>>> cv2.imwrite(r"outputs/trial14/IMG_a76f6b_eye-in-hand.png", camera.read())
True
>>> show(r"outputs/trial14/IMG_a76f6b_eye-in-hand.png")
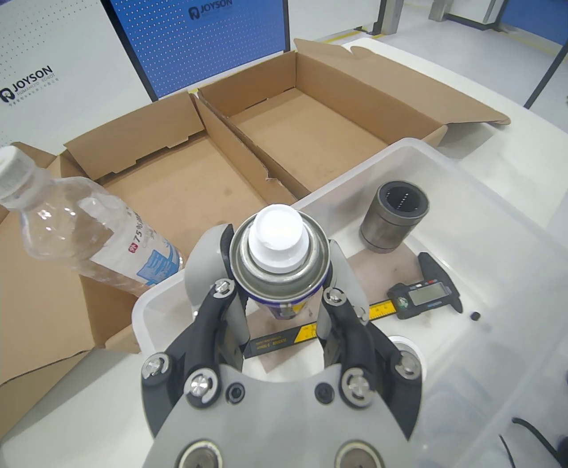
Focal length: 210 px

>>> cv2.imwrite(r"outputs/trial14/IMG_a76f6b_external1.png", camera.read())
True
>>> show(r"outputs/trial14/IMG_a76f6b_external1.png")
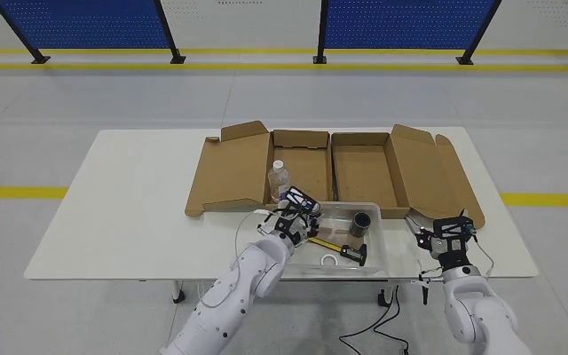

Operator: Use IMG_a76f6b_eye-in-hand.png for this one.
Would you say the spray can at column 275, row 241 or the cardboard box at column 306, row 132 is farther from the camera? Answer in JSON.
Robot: {"estimate": "cardboard box"}
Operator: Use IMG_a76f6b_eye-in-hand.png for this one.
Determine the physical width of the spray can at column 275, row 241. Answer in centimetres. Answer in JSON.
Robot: {"estimate_cm": 5.0}
